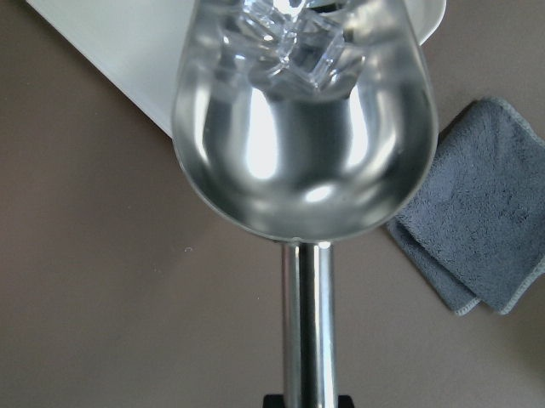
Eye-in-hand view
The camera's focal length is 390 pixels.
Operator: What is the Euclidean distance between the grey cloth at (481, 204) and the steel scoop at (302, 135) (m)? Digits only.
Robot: 0.211
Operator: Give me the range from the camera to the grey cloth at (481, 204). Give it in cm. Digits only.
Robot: 29.3
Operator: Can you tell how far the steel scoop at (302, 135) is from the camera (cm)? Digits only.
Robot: 14.2
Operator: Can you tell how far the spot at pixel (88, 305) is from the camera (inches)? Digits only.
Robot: 11.5
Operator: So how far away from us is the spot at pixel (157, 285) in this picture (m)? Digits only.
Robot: 0.294
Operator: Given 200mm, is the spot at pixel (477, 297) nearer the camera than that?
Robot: No
